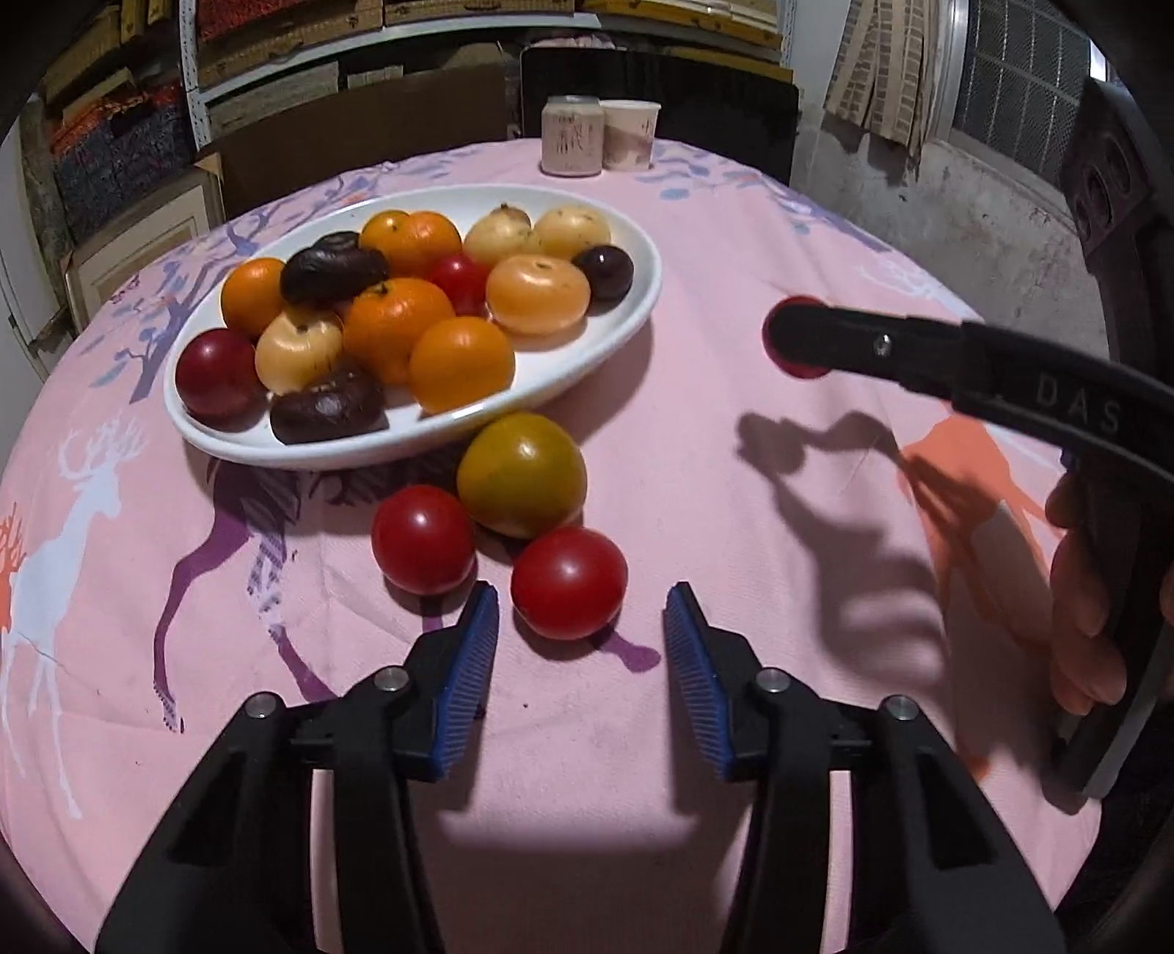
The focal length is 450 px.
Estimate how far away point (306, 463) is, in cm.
11.7
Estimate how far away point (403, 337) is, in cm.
14.7
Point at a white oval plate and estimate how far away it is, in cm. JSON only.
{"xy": [624, 323], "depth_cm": 15.1}
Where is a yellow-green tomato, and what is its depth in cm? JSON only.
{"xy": [522, 474], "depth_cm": 11.9}
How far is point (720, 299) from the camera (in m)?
0.234
